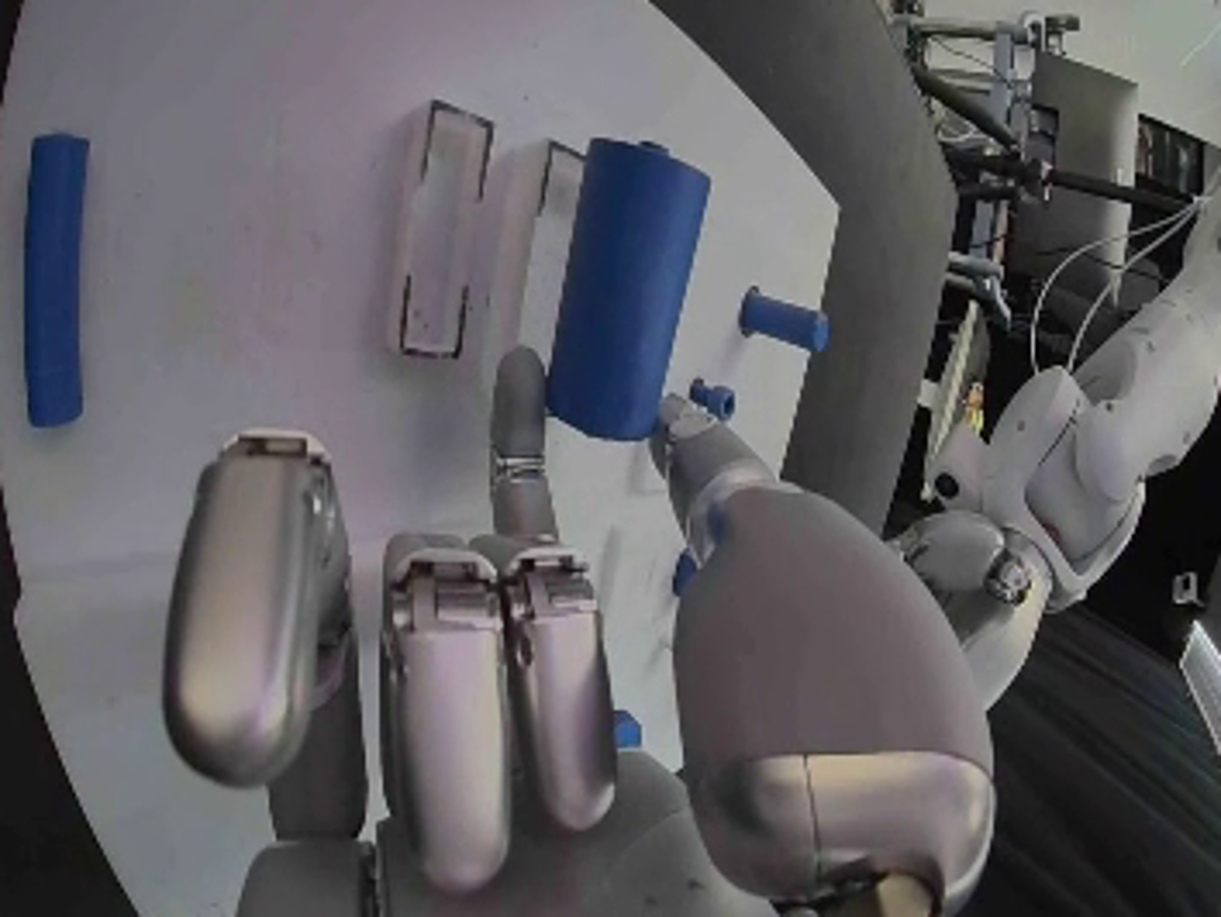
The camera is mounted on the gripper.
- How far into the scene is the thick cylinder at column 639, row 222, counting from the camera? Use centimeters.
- 10.3 cm
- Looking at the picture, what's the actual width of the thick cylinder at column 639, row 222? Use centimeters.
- 2.9 cm
